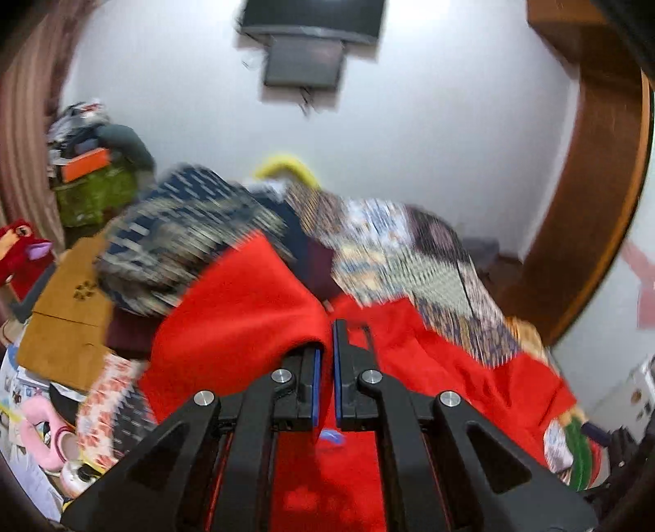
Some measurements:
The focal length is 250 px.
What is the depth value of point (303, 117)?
118.0 cm.
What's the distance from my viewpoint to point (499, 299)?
143.2 cm.
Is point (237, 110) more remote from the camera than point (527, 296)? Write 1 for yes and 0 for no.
0
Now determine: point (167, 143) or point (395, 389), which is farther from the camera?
Point (167, 143).
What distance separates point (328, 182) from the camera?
142.1 cm.
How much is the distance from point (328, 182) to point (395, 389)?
144.6 cm.
